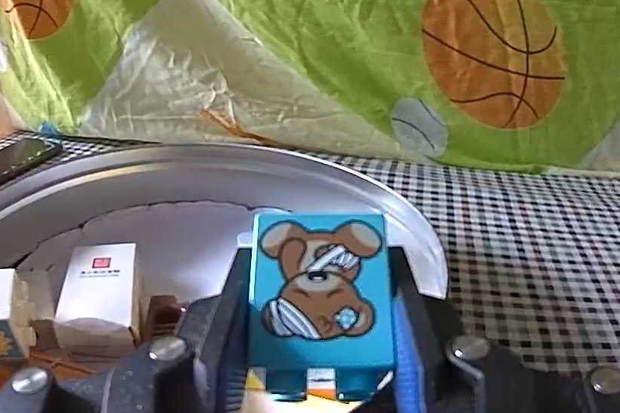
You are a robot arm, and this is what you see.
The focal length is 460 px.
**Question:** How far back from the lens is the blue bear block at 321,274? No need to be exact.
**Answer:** 10 cm

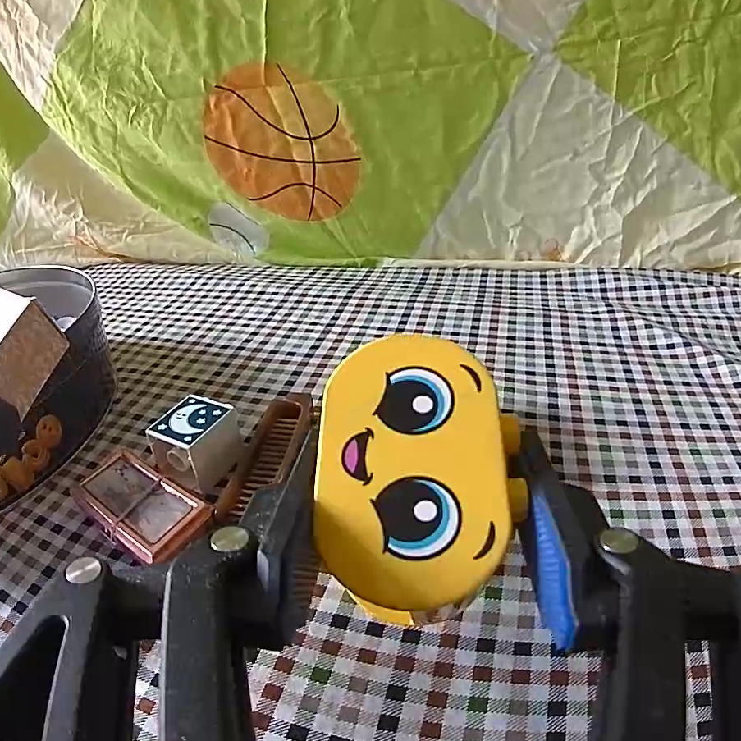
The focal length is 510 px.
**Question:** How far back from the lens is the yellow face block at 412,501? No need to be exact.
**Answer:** 9 cm

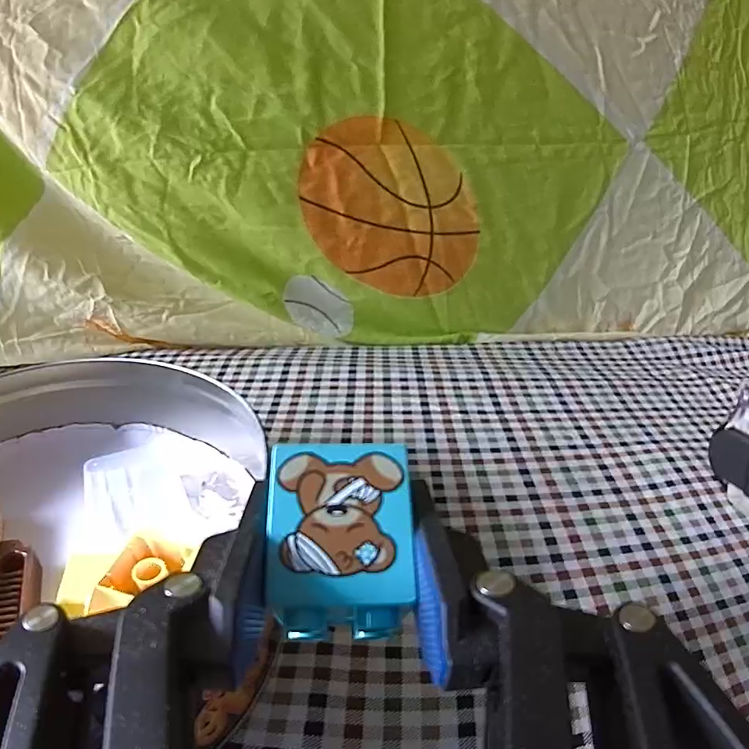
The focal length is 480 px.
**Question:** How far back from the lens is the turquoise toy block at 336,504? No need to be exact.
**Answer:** 10 cm

